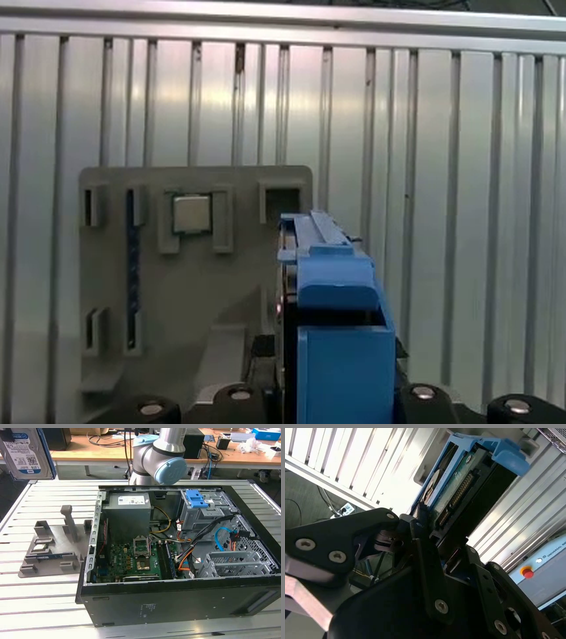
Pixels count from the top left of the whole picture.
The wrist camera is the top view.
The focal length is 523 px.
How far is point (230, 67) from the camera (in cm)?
47.7
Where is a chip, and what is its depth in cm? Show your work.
Position in the image: (189, 214)
Opposite edges: (192, 195), (192, 233)
Size in the image = 233 − 195 = 38 px
Real size ≈ 3.5 cm
Depth = focal length × real size ÷ size in the image = 523 × 3.5 ÷ 38 = 48.2 cm
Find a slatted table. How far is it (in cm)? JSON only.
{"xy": [502, 231], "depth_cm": 48.3}
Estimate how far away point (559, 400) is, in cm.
48.4
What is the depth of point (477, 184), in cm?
48.4
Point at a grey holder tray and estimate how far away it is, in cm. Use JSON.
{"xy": [200, 297], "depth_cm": 46.4}
